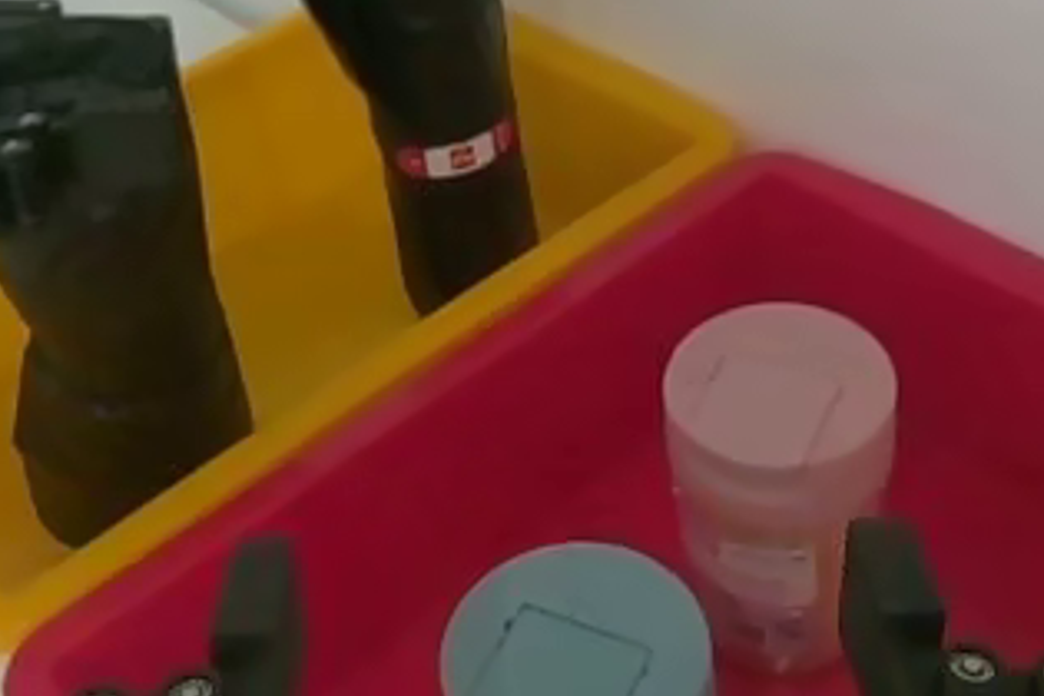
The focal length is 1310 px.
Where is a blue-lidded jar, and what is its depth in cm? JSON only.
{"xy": [578, 694], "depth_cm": 23.0}
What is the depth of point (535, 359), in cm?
33.2
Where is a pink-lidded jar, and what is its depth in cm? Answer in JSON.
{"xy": [780, 429], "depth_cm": 27.3}
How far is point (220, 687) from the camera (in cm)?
13.9
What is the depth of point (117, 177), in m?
0.274
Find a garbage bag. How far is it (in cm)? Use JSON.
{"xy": [120, 316], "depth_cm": 30.4}
